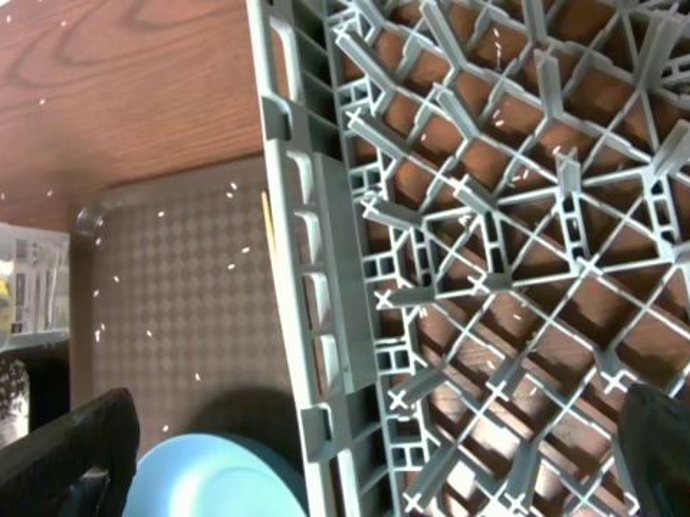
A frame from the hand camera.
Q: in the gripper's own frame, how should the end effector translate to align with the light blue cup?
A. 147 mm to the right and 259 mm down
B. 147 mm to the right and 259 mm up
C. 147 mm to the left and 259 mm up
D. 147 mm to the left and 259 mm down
D
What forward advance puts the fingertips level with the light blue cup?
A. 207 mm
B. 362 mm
A
